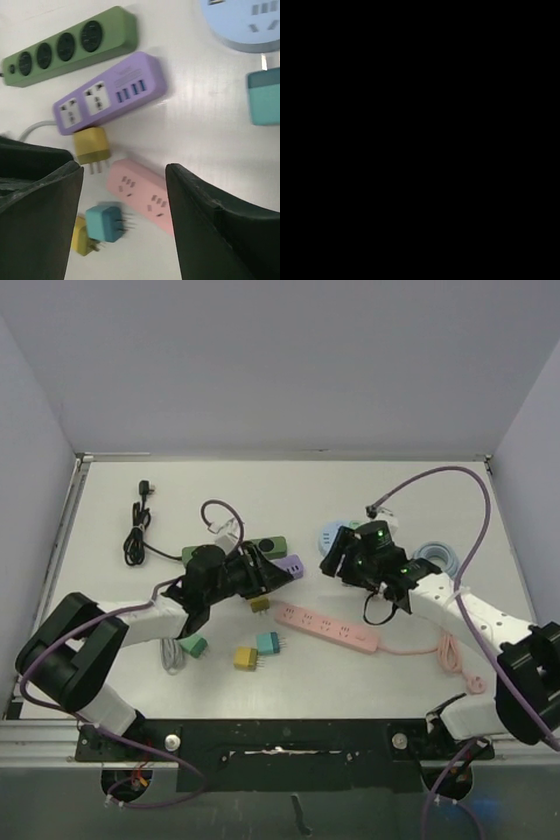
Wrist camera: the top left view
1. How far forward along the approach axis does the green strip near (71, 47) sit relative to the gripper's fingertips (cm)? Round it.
20 centimeters in the pointing direction.
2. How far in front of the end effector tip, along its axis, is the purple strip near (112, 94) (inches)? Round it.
5 inches or so.
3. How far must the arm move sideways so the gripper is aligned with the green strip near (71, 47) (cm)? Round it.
That's 7 centimeters left.
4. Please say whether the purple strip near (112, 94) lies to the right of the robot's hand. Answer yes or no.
No
